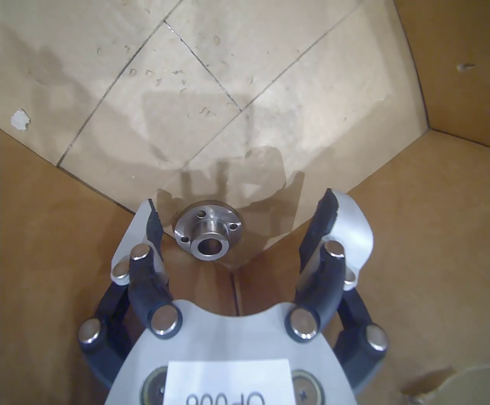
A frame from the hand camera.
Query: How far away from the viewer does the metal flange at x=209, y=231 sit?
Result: 6.4 in
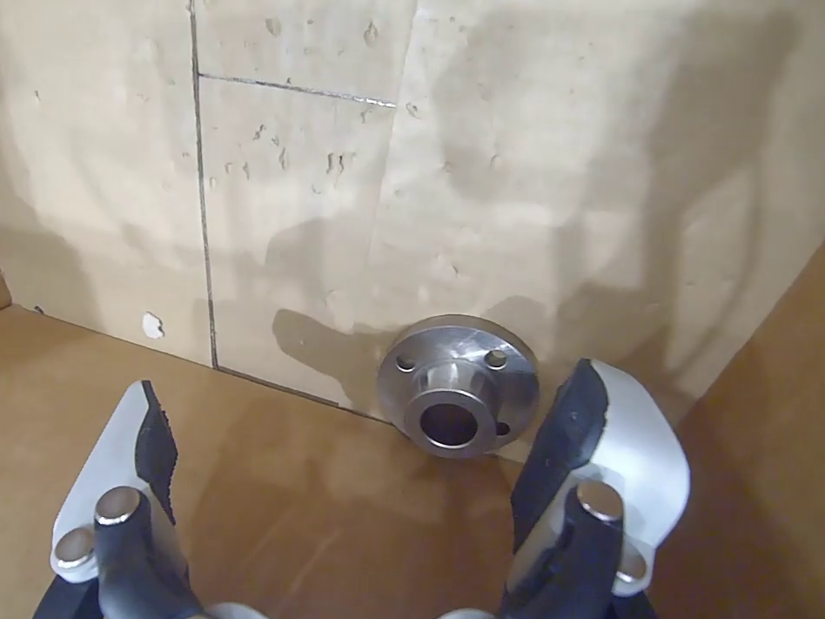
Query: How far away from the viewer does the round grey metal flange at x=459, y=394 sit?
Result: 5.7 in
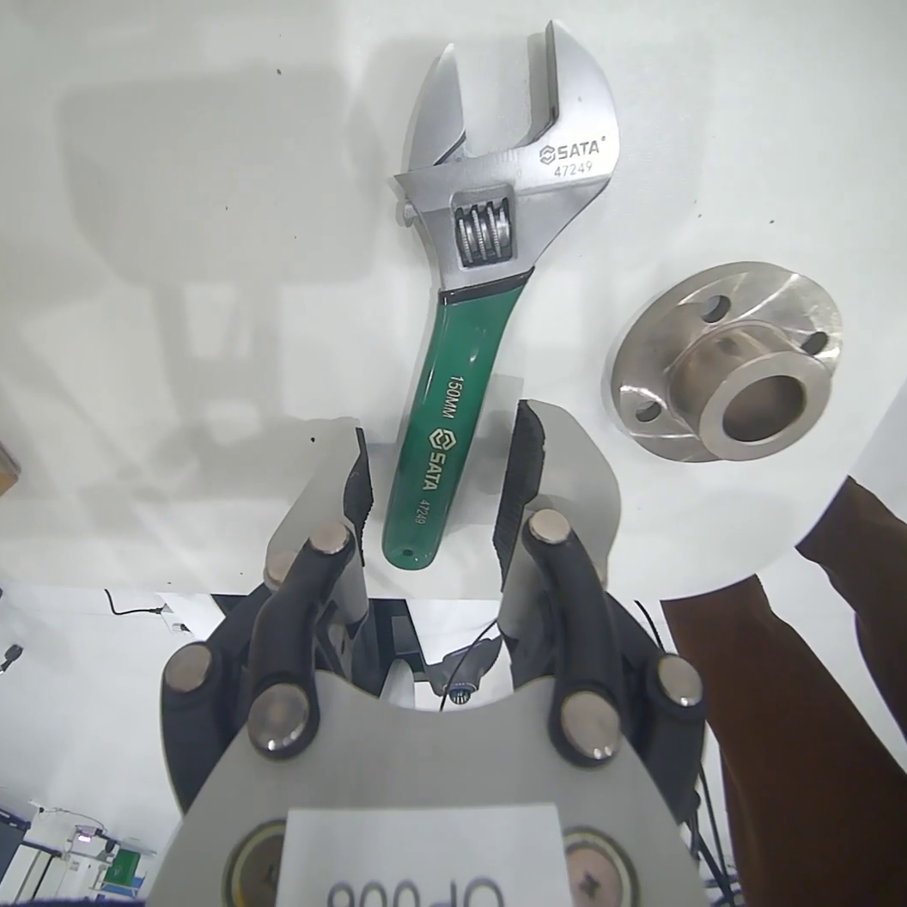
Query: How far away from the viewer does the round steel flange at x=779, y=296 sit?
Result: 3.6 in
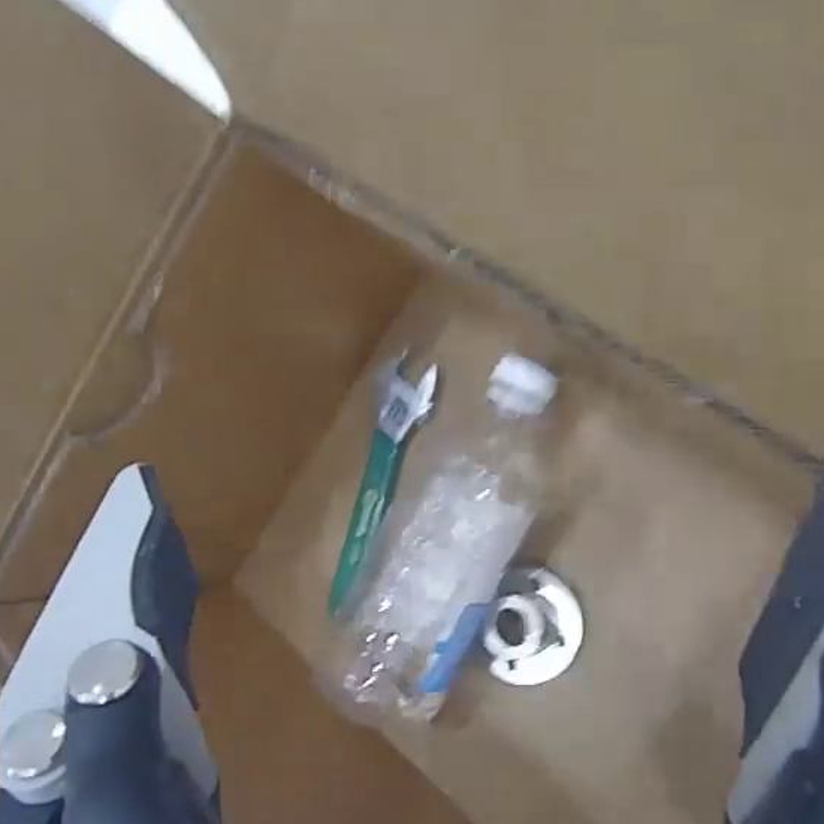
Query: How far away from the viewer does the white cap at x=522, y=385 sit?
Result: 13.3 in
